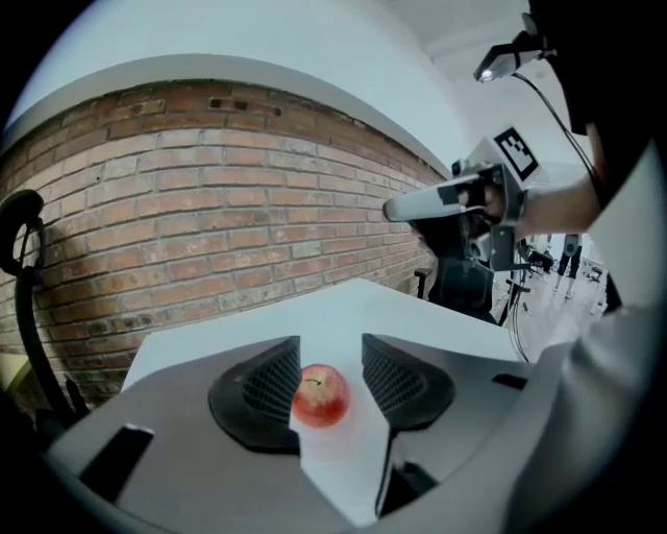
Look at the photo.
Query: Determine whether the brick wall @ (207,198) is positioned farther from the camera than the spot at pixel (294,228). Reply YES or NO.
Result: NO
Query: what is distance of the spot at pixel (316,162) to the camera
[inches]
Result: roughly 18.7 in
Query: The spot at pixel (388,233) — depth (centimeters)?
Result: roughly 77.7 cm
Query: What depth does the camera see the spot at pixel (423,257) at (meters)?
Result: roughly 1.117 m
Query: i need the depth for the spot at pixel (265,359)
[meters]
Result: roughly 0.065 m
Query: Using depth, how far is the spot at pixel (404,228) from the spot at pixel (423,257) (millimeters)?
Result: roughly 397 mm
